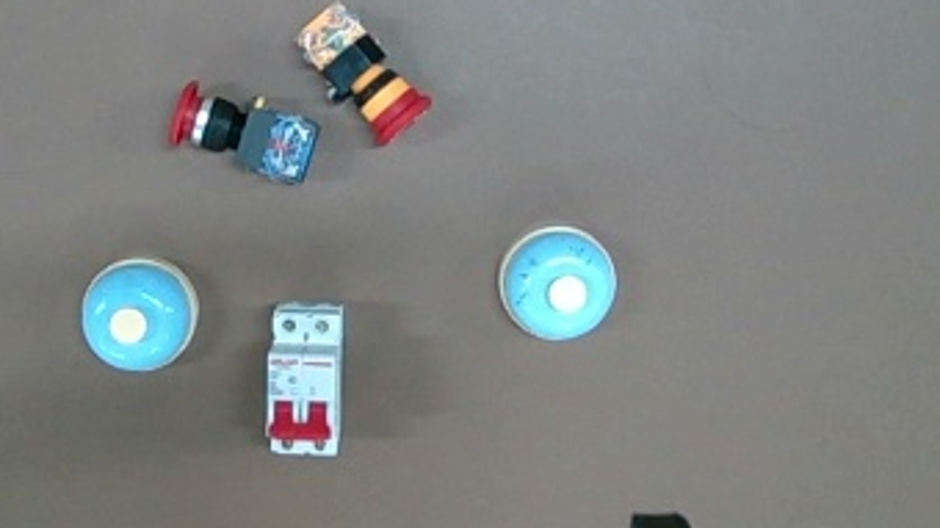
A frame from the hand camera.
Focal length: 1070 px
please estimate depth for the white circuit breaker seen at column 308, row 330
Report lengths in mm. Around 567 mm.
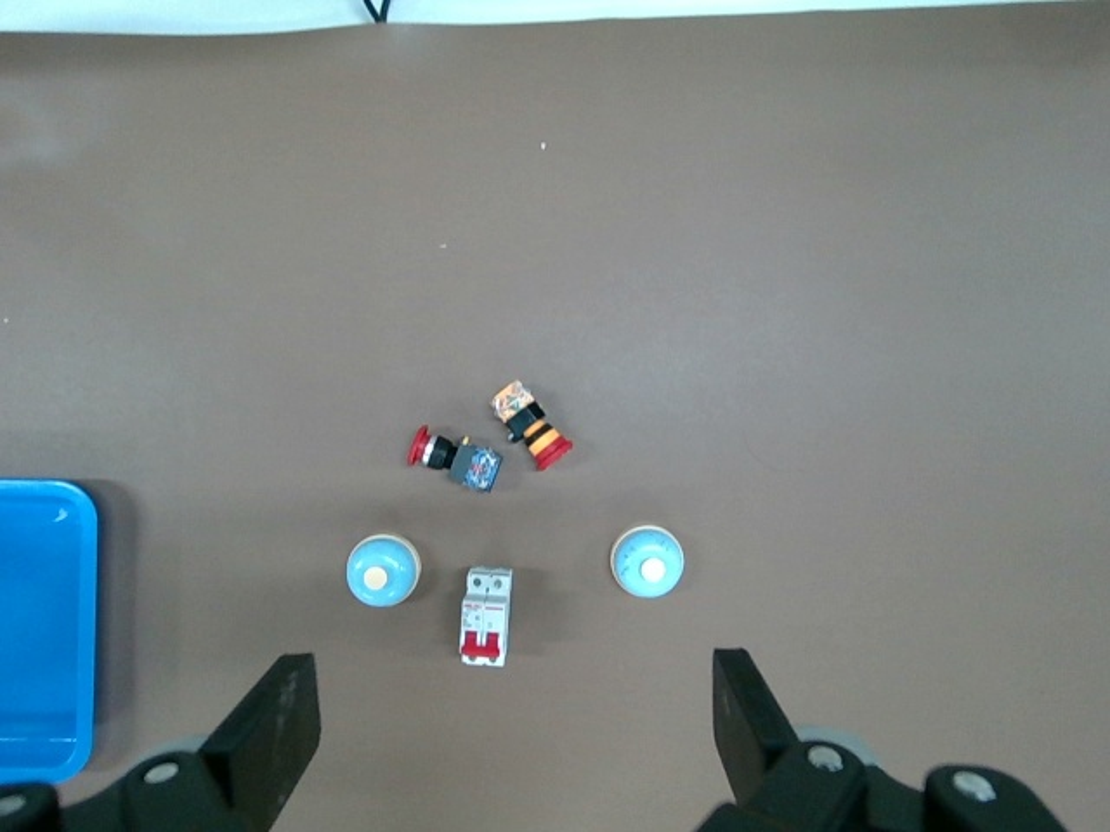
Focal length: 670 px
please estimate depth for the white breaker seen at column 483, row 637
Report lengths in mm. Around 540 mm.
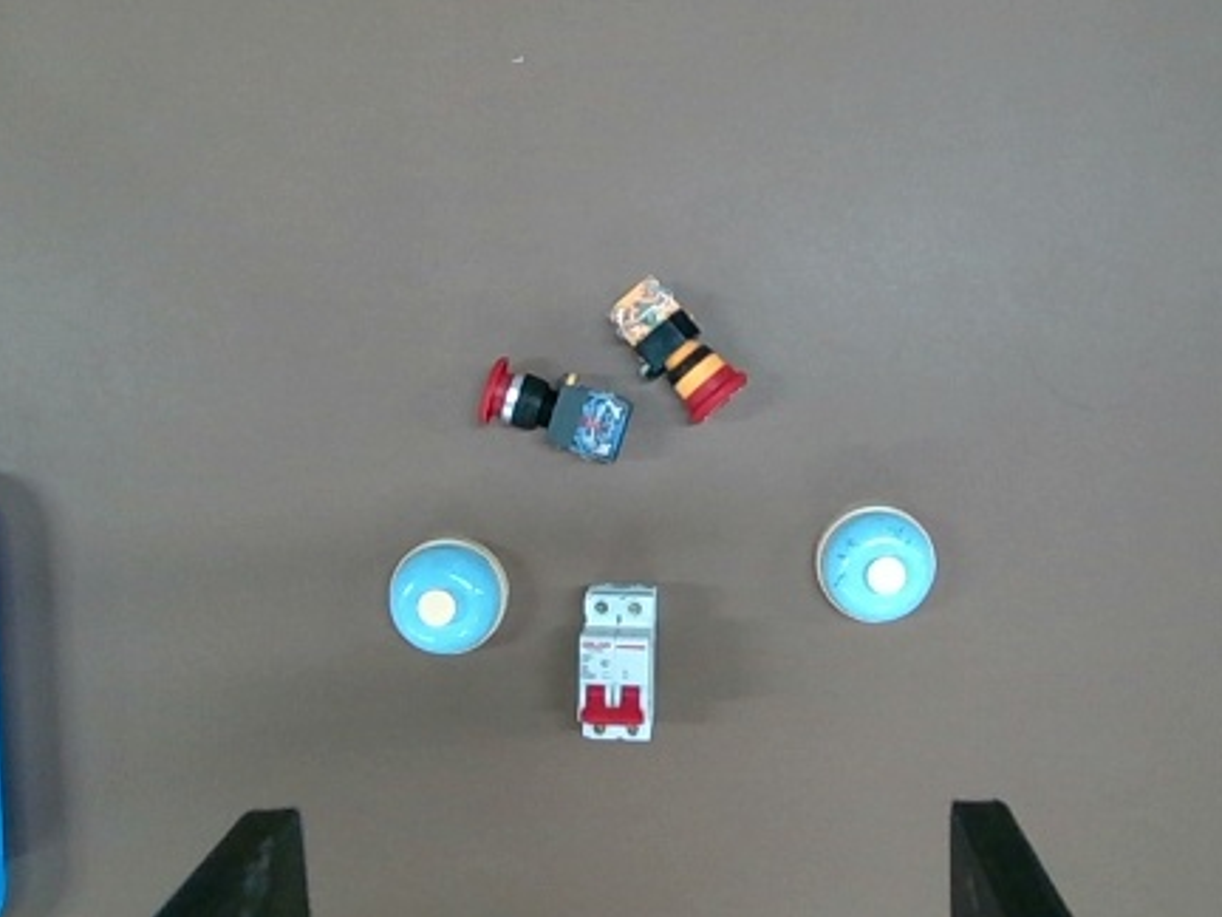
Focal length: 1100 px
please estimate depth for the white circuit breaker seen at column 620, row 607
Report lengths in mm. Around 568 mm.
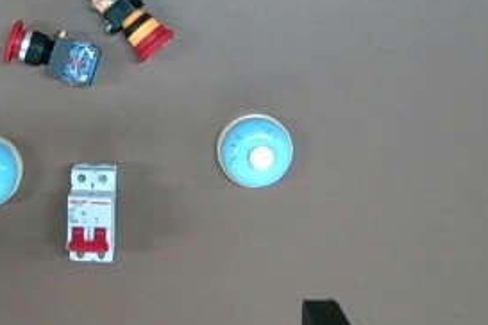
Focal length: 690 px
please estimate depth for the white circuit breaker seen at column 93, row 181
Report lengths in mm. Around 567 mm.
